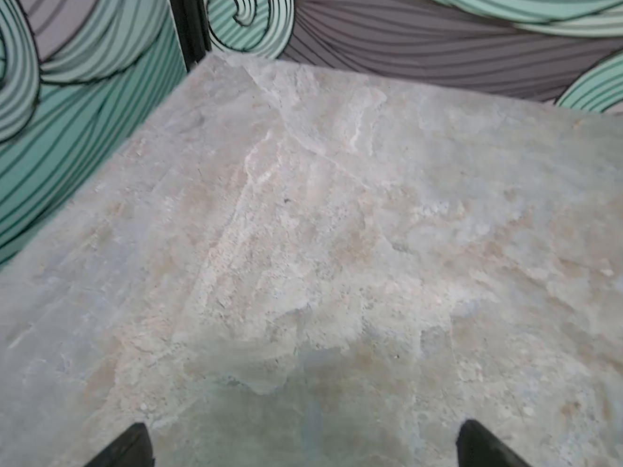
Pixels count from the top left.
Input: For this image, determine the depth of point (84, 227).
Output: 22.6 centimetres
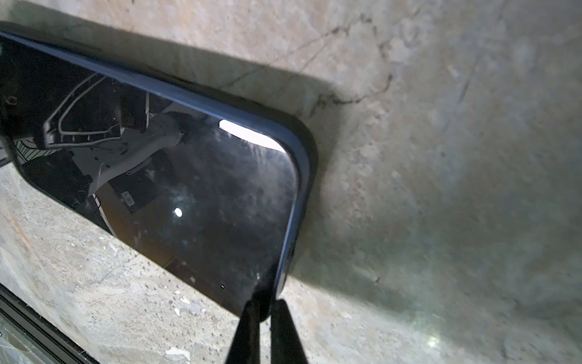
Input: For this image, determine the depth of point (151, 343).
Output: 17.7 centimetres
